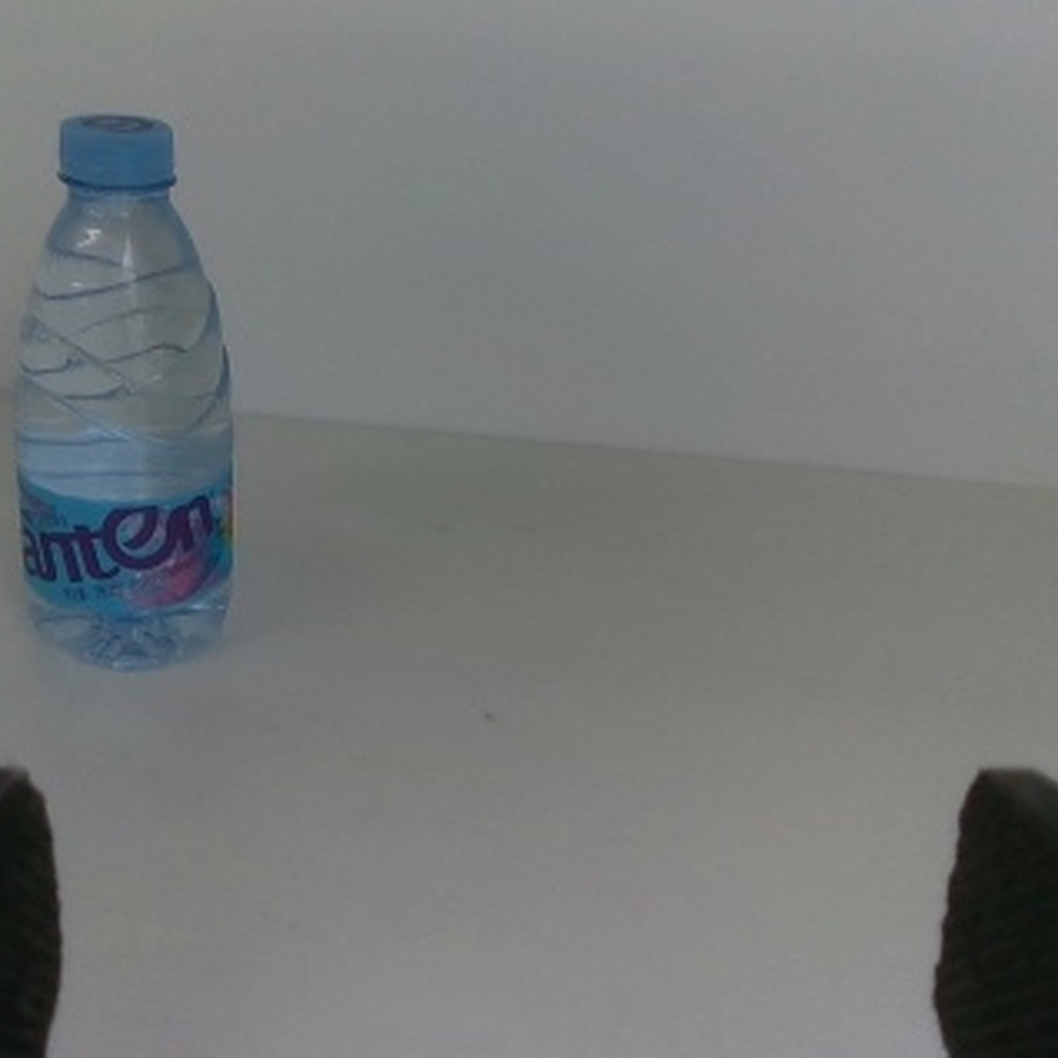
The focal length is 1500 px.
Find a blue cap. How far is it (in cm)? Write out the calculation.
Location: (118, 148)
Opposite edges: (61, 151), (171, 151)
Size in pixels = 171 - 61 = 110 px
Physical size ≈ 3.1 cm
Distance = focal length × physical size / size in pixels = 1500 × 3.1 / 110 = 42.3 cm
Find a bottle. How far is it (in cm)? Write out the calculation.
Location: (124, 377)
Opposite edges: (124, 118), (124, 667)
Size in pixels = 667 - 118 = 549 px
Physical size ≈ 17.0 cm
Distance = focal length × physical size / size in pixels = 1500 × 17.0 / 549 = 46.4 cm
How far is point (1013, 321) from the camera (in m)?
0.63
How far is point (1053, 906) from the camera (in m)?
0.10
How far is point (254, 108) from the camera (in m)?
0.62
